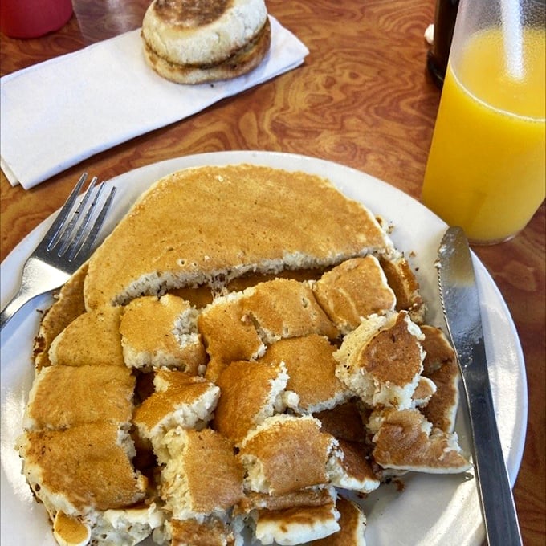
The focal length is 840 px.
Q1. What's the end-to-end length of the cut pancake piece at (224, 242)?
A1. 0.147 meters

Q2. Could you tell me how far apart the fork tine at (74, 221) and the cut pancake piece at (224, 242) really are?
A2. 0.085 meters

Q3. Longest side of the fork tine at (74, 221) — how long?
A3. 0.047 meters

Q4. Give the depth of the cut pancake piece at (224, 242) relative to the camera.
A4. 0.441 meters

